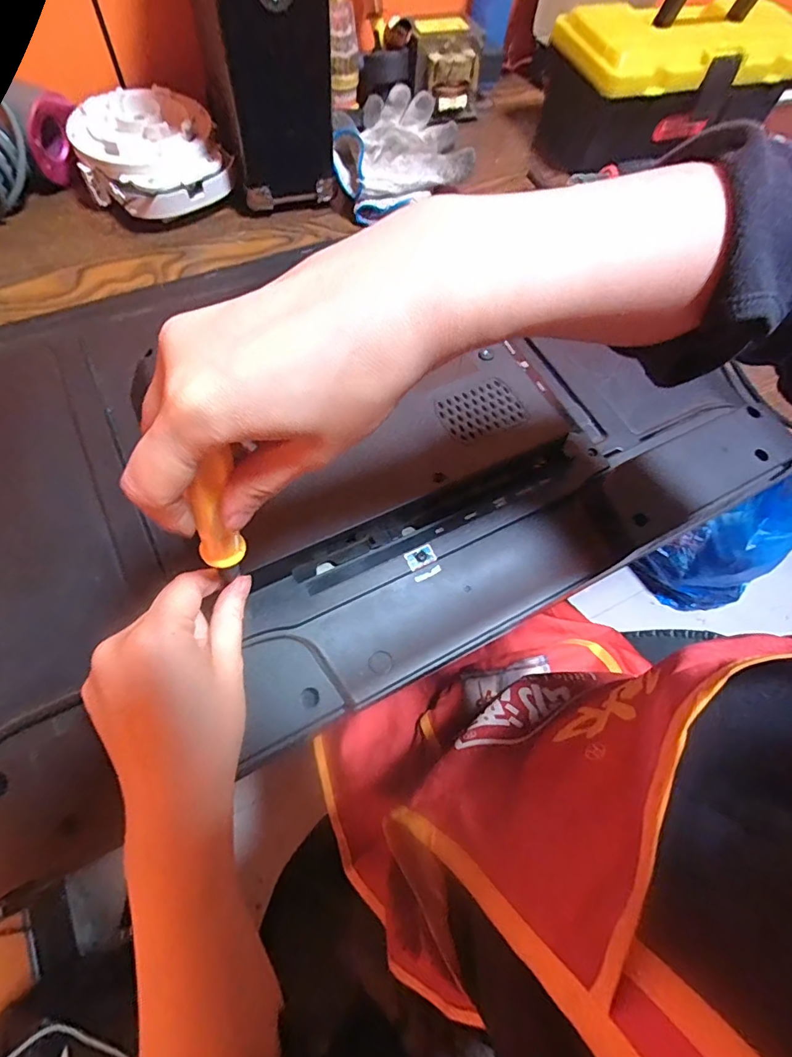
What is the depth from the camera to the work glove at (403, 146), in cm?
54.4
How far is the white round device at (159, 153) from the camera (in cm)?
49.2
